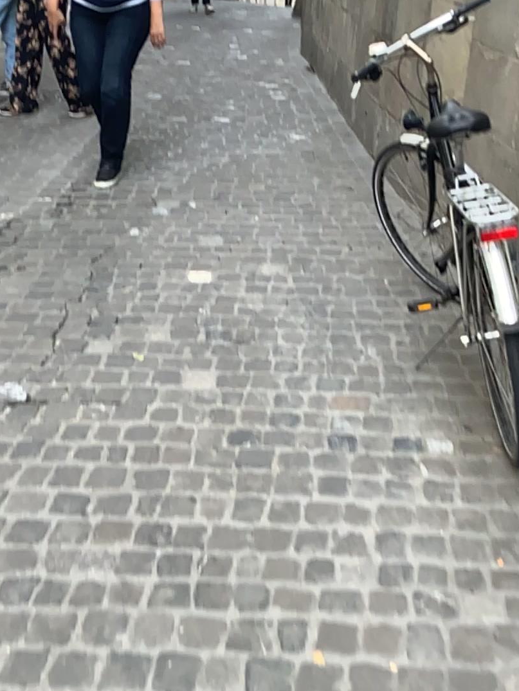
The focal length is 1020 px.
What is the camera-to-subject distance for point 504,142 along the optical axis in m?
3.62

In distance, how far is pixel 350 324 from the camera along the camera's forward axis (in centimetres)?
366

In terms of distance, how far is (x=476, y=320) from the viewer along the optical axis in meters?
3.09

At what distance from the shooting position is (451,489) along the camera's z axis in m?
2.70

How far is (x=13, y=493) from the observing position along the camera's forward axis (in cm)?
267

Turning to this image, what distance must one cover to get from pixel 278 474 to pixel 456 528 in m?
0.50

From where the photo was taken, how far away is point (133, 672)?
2.10 metres

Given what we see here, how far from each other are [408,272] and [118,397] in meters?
1.46

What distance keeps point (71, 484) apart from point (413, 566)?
91 cm

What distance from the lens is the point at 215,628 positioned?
2221 millimetres

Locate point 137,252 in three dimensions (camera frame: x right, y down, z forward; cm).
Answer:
(-51, -39, 431)

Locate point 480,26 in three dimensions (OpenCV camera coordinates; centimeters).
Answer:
(88, -126, 390)

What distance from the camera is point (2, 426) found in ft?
9.84

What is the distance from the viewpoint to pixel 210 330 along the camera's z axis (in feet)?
11.8

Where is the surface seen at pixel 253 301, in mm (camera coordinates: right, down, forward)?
(-20, -168, 3850)
